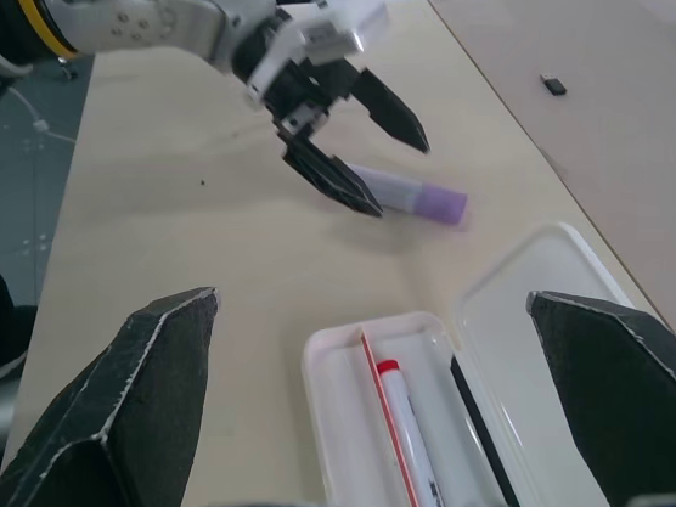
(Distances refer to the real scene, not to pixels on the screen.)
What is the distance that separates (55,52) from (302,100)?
6.10 inches

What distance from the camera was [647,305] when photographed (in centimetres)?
31.2

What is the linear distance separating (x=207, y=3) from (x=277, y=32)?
44mm

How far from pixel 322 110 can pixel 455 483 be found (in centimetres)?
22.4

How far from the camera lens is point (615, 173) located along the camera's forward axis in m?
0.397

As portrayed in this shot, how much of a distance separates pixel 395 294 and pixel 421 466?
11.0 centimetres

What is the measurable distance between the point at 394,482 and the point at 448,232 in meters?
0.176

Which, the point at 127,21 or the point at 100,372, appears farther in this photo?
the point at 127,21

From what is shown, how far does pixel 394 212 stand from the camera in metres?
0.359

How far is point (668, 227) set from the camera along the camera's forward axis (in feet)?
1.173

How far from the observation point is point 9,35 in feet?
0.920

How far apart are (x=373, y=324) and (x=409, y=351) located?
26 mm

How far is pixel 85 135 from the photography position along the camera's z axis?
405 millimetres

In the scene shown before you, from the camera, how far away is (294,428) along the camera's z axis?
25.4 centimetres

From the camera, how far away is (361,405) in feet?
0.857

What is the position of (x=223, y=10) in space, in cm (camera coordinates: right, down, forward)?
(-6.8, -14.5, 28.5)

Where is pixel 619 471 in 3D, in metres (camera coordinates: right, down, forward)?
(0.044, 0.034, 0.075)

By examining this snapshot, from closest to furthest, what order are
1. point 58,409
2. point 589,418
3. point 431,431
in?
point 58,409 < point 589,418 < point 431,431

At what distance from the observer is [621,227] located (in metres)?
0.356

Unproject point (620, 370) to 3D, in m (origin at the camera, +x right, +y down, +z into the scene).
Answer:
(0.043, 0.018, 0.073)

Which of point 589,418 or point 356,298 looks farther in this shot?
point 356,298

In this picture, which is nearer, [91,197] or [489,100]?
[91,197]

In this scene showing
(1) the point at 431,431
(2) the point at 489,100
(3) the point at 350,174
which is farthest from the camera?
(2) the point at 489,100
